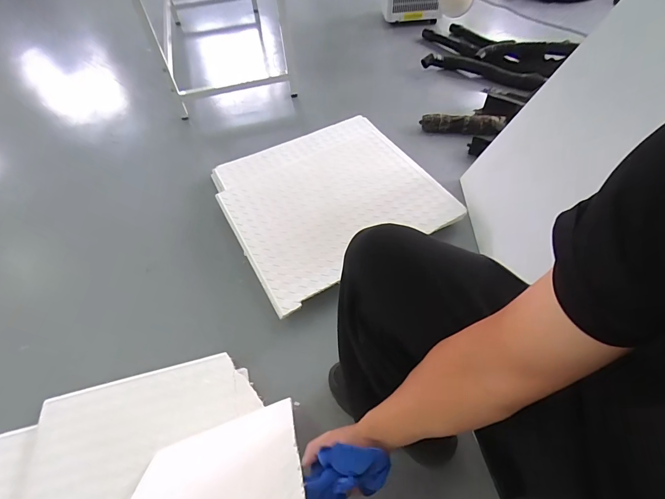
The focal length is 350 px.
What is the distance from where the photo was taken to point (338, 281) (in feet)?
2.859

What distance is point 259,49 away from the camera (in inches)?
89.47

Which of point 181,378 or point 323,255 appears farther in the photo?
point 323,255

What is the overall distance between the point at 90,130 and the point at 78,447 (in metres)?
1.252

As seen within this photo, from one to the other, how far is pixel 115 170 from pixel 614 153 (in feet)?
6.131

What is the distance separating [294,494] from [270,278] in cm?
50.6

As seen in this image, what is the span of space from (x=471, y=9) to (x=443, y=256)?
1500mm

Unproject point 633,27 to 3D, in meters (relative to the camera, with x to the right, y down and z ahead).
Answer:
(0.691, -0.510, 0.807)

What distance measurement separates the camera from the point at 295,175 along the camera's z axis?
3.691 feet

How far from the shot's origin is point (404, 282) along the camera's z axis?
17.39 inches

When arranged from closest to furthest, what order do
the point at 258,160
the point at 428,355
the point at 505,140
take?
the point at 428,355, the point at 505,140, the point at 258,160

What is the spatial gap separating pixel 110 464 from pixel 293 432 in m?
0.393

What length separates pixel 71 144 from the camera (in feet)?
5.129

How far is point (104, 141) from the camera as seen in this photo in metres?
1.471

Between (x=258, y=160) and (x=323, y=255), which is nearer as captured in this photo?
(x=323, y=255)

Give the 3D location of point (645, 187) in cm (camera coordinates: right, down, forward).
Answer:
(18.9, -3.8, 21.2)

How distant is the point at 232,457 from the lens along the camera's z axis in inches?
22.50

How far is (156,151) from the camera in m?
1.451

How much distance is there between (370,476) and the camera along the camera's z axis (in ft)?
1.581

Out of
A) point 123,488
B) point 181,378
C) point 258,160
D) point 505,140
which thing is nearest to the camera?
point 123,488

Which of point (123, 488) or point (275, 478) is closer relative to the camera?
point (275, 478)

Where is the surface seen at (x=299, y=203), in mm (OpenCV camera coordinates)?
(-98, -135, 1041)

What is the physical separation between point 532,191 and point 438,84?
813mm
